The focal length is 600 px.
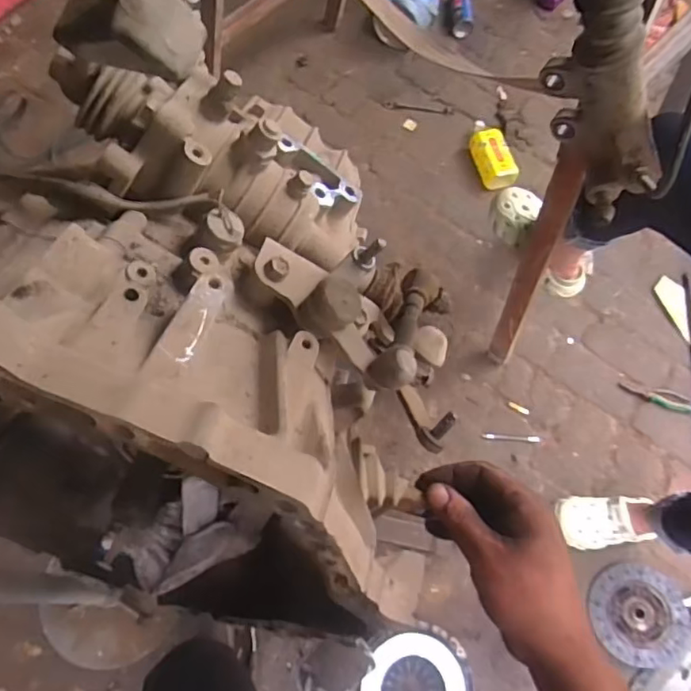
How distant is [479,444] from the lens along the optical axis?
141.9 centimetres

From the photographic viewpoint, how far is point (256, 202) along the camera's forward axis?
40.7 centimetres

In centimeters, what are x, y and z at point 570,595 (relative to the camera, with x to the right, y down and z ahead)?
(14.7, 16.4, 39.0)

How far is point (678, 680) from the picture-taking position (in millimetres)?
1229

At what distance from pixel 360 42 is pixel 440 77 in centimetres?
28.2

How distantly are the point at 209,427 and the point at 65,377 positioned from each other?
0.213ft

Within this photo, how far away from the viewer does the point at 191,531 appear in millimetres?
490

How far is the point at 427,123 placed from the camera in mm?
1662

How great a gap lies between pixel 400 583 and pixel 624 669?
3.813 feet

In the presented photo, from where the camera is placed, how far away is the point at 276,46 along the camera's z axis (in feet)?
5.622

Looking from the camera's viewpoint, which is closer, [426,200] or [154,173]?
[154,173]

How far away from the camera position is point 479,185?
1.606 meters

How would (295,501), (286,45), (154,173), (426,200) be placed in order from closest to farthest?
(295,501) < (154,173) < (426,200) < (286,45)

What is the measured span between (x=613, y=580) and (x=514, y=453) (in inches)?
13.03

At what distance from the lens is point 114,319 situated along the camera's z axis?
1.000 ft

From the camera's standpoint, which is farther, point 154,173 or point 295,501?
point 154,173

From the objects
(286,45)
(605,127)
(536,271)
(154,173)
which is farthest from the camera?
(286,45)

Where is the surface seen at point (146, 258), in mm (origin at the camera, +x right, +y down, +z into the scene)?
(-124, -54, 372)

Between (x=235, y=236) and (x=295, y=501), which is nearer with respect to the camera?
(x=295, y=501)

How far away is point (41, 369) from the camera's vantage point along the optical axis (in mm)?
255

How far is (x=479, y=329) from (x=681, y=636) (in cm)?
78.3

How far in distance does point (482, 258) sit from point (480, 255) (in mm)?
10

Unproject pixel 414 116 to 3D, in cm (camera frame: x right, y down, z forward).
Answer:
(19.3, -63.8, 166.6)
